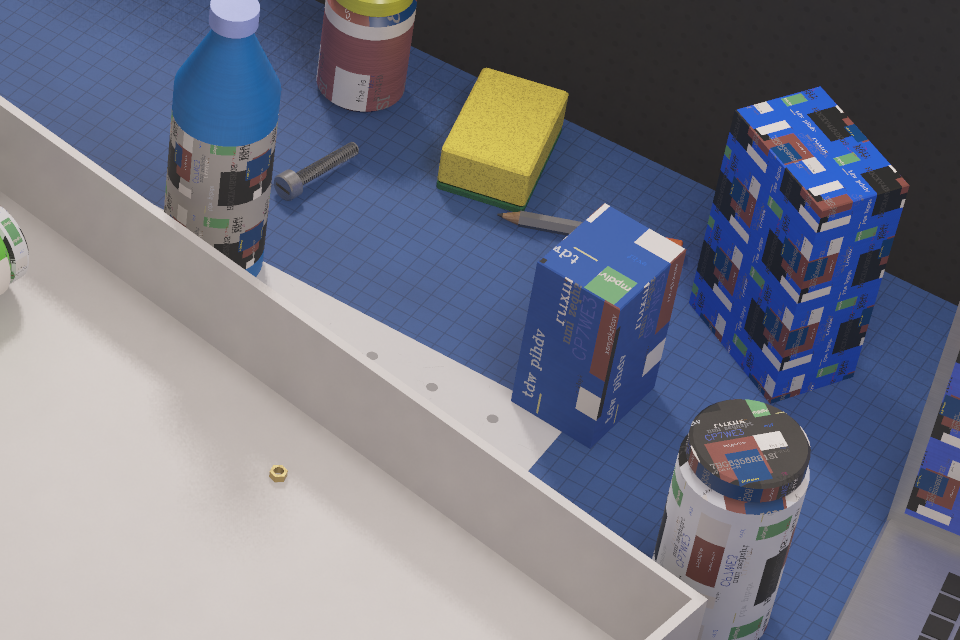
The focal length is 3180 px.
how far the jar at (735, 512) from the spot at (582, 171)
Use a full sentence.
The estimated distance from the spot at (582, 171) to the jar at (735, 512) is 0.4 metres.
Kindly provide the distance between the bolt at (295, 181) and the box at (796, 243). Use a full sentence.
The estimated distance from the box at (796, 243) to the bolt at (295, 181) is 0.4 metres.
Between the jar at (735, 512) and the bolt at (295, 181), which is further from where the shot was taken? Use a full sentence.
Between the bolt at (295, 181) and the jar at (735, 512), the one lying at greater depth is the bolt.
